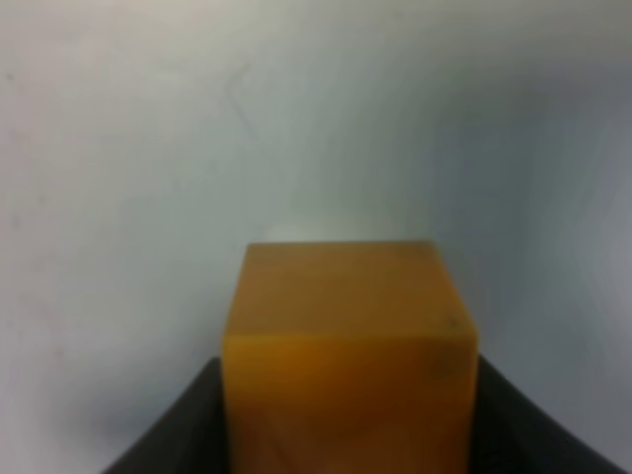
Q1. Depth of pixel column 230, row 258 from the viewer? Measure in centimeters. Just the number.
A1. 14

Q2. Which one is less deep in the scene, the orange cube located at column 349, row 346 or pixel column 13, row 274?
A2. orange cube located at column 349, row 346

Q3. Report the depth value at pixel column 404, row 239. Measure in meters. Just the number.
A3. 0.14

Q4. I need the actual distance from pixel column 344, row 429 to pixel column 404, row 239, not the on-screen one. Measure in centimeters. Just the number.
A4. 5

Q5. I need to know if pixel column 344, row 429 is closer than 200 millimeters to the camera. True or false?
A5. True

